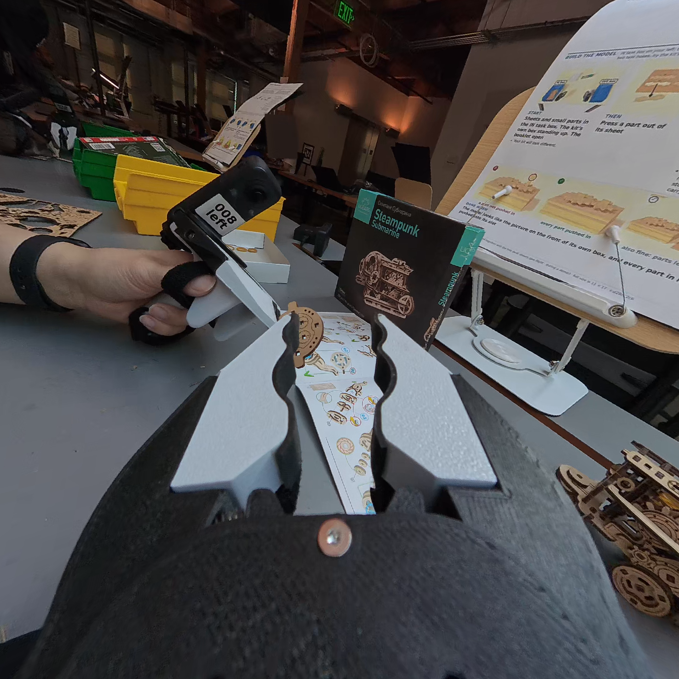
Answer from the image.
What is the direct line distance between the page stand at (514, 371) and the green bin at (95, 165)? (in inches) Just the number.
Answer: 36.4
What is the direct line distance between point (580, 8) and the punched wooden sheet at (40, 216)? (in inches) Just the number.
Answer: 214.4
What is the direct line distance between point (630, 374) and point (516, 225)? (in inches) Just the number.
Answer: 38.6
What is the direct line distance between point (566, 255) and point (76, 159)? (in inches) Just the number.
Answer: 42.1
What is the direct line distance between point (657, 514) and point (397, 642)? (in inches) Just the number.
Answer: 9.3
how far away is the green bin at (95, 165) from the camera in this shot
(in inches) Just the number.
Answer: 24.7
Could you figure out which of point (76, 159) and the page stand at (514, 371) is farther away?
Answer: point (76, 159)
